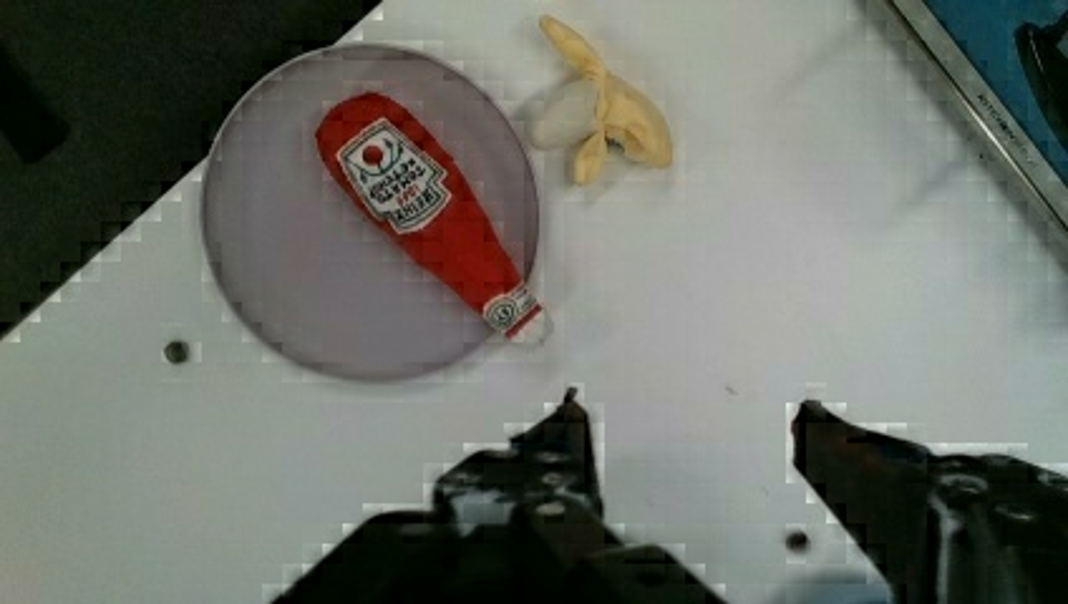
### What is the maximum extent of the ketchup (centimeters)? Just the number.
21.8

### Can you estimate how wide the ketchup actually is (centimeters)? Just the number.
6.2

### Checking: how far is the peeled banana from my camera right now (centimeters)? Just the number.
55.5

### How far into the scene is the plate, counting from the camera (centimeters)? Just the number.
56.5

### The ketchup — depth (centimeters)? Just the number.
53.2

